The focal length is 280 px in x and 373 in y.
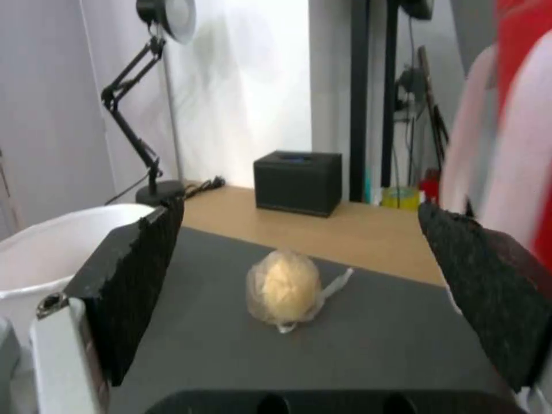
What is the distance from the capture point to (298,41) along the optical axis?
0.725 metres

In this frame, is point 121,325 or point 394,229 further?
point 394,229

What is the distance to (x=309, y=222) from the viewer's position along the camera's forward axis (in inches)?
25.63

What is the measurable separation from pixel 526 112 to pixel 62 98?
4.195 feet

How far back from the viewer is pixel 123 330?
0.079 metres

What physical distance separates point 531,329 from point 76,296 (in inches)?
4.56

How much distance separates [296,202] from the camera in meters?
0.687

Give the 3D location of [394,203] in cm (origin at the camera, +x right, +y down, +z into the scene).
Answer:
(39.1, -1.1, 93.1)

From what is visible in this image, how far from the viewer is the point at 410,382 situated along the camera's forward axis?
290 millimetres

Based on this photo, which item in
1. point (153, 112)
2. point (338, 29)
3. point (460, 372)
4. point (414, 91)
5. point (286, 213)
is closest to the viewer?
point (460, 372)

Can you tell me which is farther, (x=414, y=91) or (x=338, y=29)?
(x=414, y=91)

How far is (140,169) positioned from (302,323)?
97.0 centimetres

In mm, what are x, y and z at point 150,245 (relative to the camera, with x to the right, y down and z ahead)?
(-43, 10, 95)

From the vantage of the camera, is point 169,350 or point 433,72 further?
point 433,72

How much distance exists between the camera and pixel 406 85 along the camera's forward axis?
2.106 meters

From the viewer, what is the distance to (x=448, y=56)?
237.3 cm

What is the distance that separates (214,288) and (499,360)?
420 millimetres

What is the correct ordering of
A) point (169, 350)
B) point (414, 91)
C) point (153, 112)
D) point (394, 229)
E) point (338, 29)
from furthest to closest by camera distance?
1. point (414, 91)
2. point (153, 112)
3. point (338, 29)
4. point (394, 229)
5. point (169, 350)

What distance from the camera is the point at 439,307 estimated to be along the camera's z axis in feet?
1.240

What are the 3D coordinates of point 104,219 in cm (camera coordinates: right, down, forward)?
(-31.5, 1.6, 50.8)

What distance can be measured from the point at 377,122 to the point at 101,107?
1.226 metres

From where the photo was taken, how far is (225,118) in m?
0.902

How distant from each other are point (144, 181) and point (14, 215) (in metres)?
0.398
